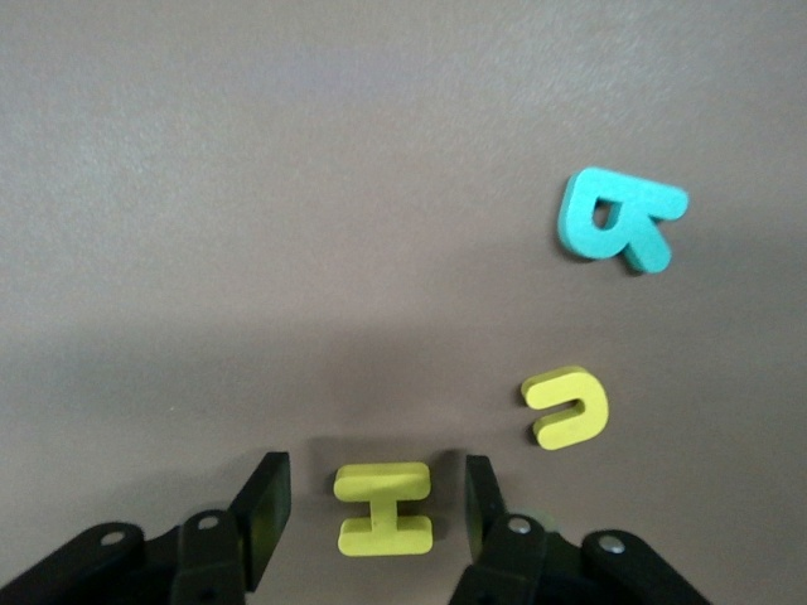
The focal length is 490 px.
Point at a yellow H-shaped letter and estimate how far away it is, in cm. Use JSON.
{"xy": [385, 507], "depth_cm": 15.9}
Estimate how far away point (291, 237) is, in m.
0.151
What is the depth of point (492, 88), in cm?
14.3
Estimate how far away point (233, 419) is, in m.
0.162
